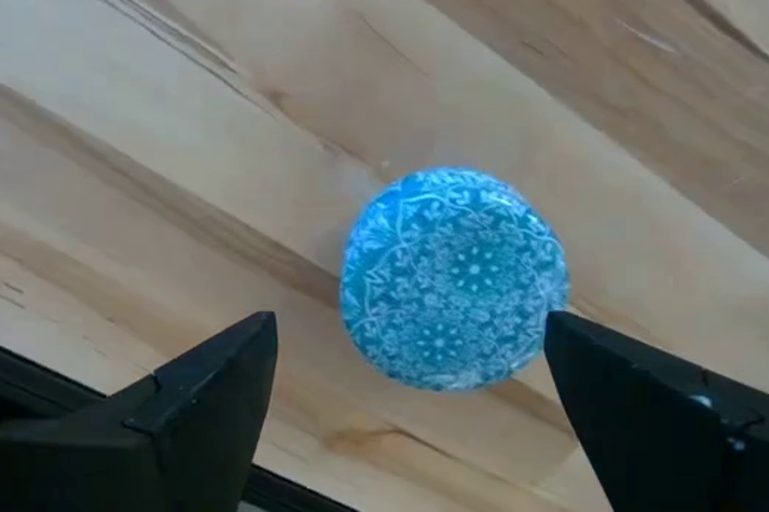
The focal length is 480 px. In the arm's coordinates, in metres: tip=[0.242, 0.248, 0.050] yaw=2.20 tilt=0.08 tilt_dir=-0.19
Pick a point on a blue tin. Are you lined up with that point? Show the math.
Blue tin: pixel (455, 276)
Spot straight below the gripper: (418, 283)
Gap right in the image ~ 0.010 m
Gap up in the image ~ 0.002 m
Image right, in the arm's axes = (cos(yaw), sin(yaw)) = (cos(2.20), sin(2.20)) = (-0.589, 0.808)
Image up, in the arm's axes = (-sin(yaw), cos(yaw)) = (-0.808, -0.589)
Move = gap right * image right + gap up * image up = 0.010 * (-0.589, 0.808) + 0.002 * (-0.808, -0.589) = (-0.008, 0.007) m
New position = tip + move = (0.242, 0.248) + (-0.008, 0.007) = (0.234, 0.255) m
Distance to move = sqrt((-0.008)**2 + 0.007**2) = 0.011 m
Lined up (within 0.02 m)? 0.011 < 0.02, so yes
